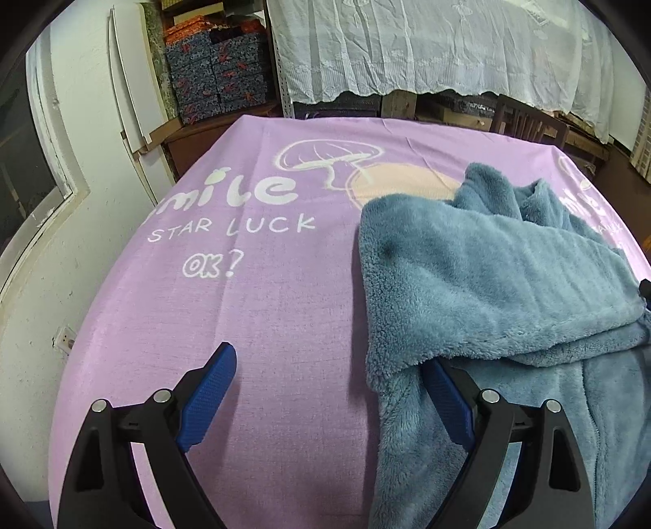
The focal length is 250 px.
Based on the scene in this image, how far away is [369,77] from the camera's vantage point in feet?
2.38

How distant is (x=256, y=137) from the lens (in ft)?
1.19

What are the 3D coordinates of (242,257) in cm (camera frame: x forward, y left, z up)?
(19.8, 6.9, 1.5)

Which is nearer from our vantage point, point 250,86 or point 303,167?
point 303,167

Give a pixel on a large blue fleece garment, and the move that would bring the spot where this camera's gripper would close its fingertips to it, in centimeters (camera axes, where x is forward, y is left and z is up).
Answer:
[488,285], offset (-1.0, -9.2, 3.0)

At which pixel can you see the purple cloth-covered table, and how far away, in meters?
(265, 325), 0.156 meters

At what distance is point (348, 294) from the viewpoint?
0.17 metres

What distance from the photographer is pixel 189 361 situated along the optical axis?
0.454 ft

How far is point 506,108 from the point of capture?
0.64 meters

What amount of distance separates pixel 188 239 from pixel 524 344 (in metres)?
0.28

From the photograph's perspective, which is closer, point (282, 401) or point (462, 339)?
point (462, 339)

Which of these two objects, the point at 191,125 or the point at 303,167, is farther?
the point at 191,125

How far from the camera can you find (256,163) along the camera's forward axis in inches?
12.09

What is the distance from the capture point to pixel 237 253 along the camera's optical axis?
0.20 metres

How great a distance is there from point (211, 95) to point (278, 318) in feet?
4.17

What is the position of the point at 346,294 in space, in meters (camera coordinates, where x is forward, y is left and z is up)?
(0.170, -0.014, -0.012)

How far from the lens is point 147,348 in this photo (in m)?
0.14

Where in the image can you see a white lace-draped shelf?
(426, 48)

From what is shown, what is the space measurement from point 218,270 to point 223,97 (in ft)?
3.88

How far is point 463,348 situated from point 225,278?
6.60 inches
